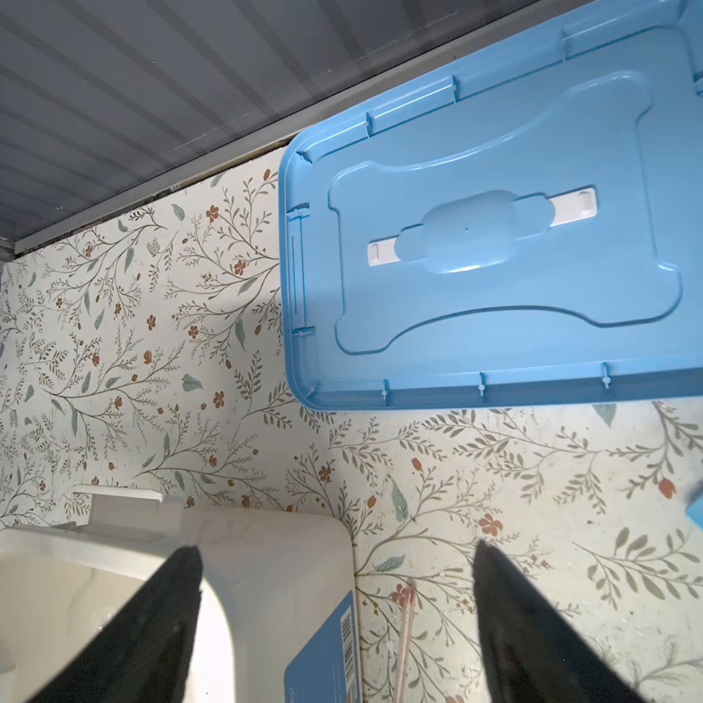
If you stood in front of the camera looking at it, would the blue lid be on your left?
yes

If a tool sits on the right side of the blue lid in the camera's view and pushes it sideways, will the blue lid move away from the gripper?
no

